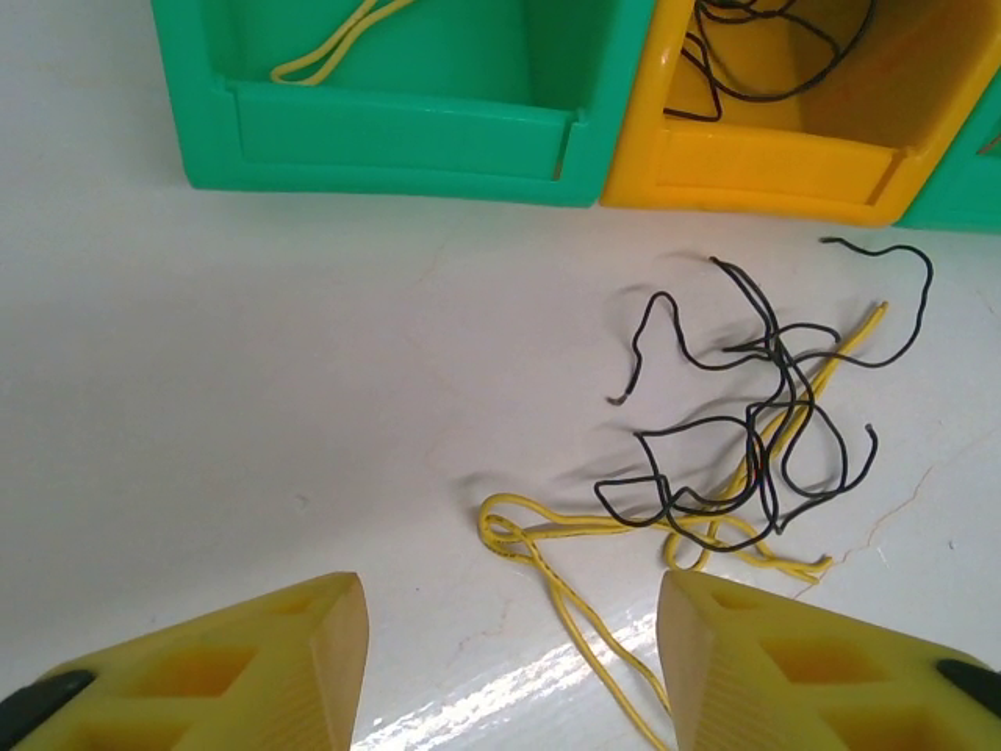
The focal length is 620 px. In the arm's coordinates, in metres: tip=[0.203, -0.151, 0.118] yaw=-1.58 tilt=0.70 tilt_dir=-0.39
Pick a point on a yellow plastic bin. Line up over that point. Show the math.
Yellow plastic bin: pixel (846, 152)
Spot straight below the gripper: (412, 549)
Error right in the image: about 0.137 m
Error up in the image: about 0.127 m
Image right, in the arm's axes = (cos(yaw), sin(yaw)) = (cos(-1.58), sin(-1.58)) = (-0.009, -1.000)
Image up, in the arm's axes = (-sin(yaw), cos(yaw)) = (1.000, -0.009)
Move = error right * image right + error up * image up = 0.137 * (-0.009, -1.000) + 0.127 * (1.000, -0.009) = (0.126, -0.138) m
New position = tip + move = (0.203, -0.151) + (0.126, -0.138) = (0.329, -0.289) m
Distance to move = sqrt(0.126^2 + (-0.138)^2) = 0.187 m
Lined up to begin with (within 0.02 m)? 0.187 >= 0.02, so no
